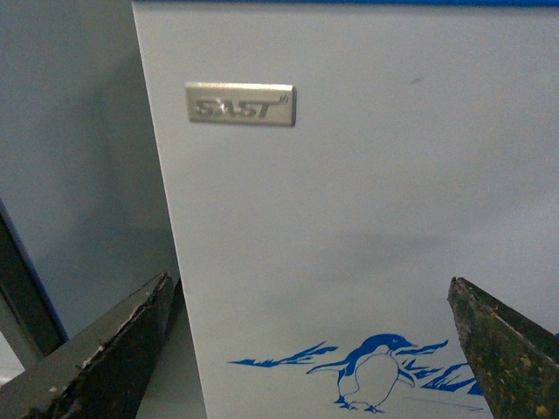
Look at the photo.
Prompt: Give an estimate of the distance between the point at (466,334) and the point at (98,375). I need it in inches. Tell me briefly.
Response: About 3.5 inches, straight-line.

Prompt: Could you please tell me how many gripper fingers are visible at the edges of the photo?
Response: Two gripper fingers

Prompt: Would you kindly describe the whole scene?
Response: The photo shows a smooth, pale surface, like the front of an appliance, with a small metallic plate near the top and a blue penguin-like drawing near the bottom. Two dark, worn gripper fingers reach in from the lower left and right. A plain grey surface is visible on the left side.

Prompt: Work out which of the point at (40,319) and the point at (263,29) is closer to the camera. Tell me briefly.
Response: The point at (263,29) is nearer.

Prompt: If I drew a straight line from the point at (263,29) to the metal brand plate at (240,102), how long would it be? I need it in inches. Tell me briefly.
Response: Roughly 1.8 inches.

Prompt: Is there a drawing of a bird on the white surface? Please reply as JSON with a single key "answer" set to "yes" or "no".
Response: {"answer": "yes"}

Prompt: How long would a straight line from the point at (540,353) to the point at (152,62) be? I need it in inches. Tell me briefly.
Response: ~9.1 inches

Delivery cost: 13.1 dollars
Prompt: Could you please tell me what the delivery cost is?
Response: 13.1 dollars

